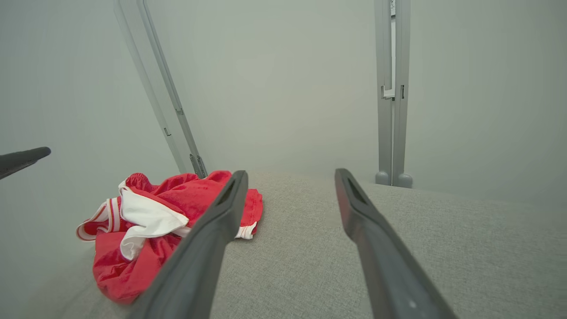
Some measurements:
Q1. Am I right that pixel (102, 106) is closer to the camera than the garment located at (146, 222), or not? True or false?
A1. false

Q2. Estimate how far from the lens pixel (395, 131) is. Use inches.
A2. 24.8 in

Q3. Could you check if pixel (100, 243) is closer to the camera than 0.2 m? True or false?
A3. false

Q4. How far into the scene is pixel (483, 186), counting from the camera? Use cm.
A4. 55.6 cm

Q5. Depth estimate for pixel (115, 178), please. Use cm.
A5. 78.9 cm

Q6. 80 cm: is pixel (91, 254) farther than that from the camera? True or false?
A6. false

